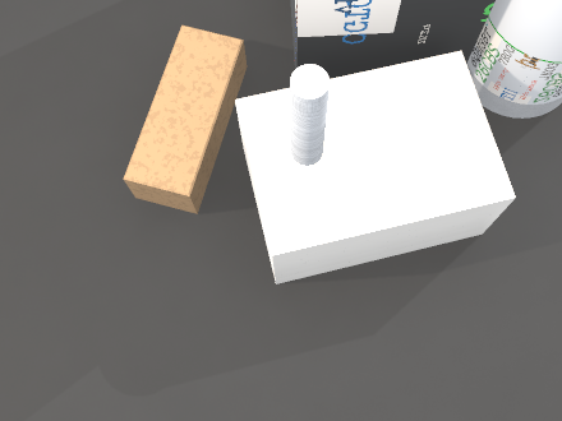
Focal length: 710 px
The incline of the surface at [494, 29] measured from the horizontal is 90 deg.
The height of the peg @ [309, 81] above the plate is 5.7 centimetres.
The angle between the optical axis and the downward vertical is 18 deg.
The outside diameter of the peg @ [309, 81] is 1.2 centimetres.
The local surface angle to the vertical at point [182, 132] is 90 deg.
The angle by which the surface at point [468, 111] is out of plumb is 90 deg.
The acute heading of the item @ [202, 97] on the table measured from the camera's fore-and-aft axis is 19 deg.
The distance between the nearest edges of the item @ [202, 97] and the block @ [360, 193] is 1.1 centimetres.
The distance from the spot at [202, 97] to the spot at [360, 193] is 8.9 centimetres.
